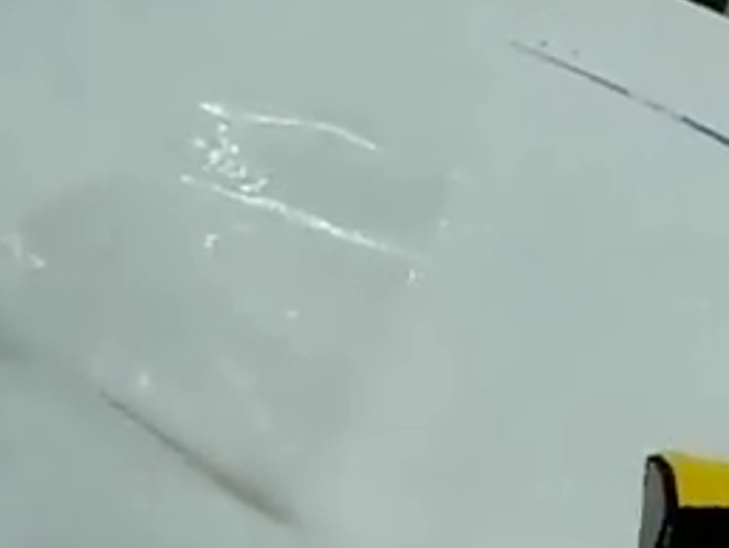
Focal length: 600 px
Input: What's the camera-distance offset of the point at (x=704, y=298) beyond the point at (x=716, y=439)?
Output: approx. 7.0cm
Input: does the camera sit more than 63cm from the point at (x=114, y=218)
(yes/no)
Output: no
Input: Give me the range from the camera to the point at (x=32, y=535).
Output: approx. 16.1cm
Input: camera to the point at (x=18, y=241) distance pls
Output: approx. 25.2cm
